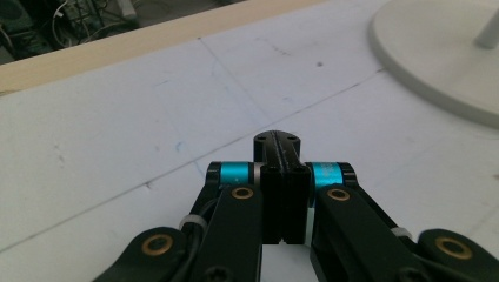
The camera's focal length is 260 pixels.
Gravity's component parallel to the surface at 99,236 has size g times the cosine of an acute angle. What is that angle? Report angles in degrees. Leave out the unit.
90
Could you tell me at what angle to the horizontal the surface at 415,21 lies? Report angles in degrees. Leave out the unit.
1
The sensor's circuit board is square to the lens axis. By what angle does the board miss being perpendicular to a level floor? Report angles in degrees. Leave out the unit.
54
